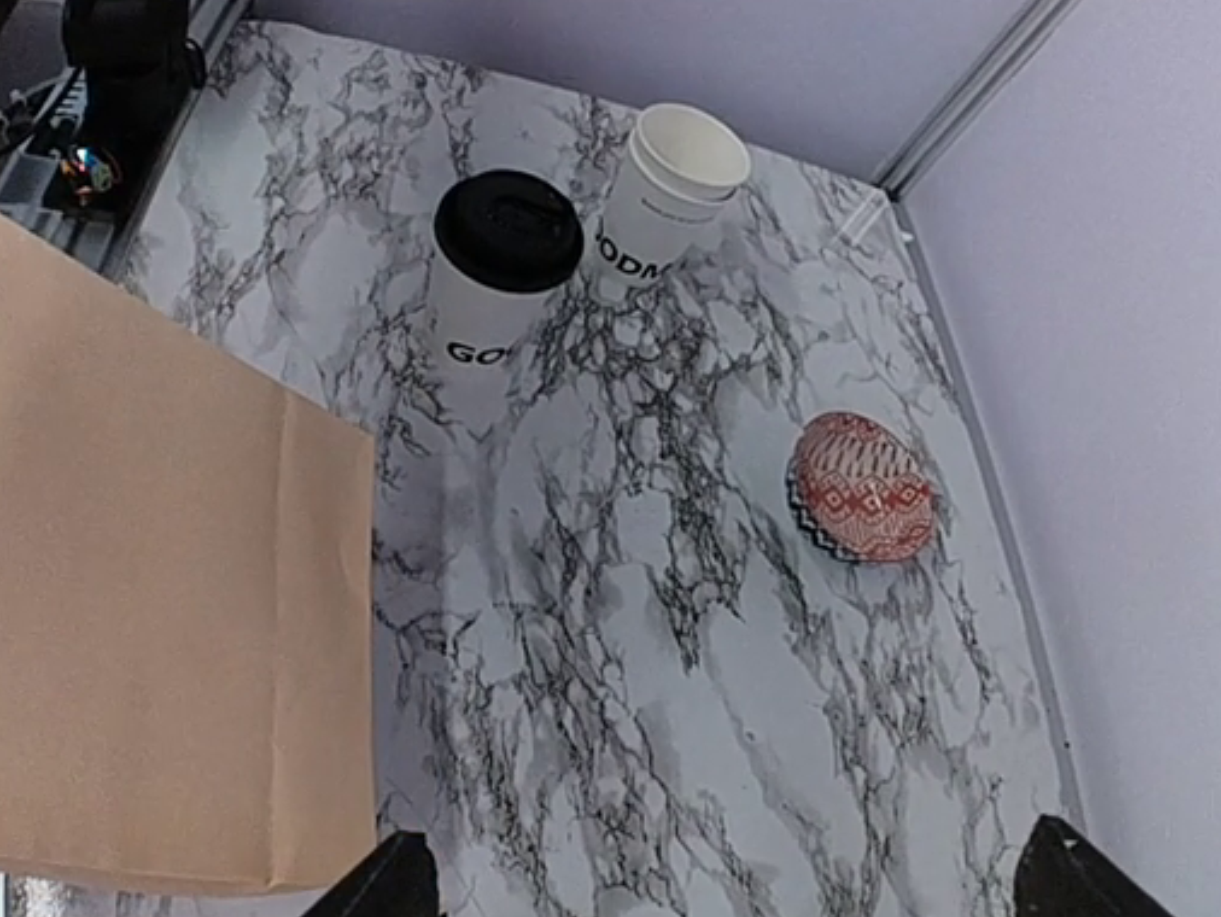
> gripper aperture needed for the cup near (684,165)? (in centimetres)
7 cm
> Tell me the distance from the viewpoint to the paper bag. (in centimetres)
25 cm
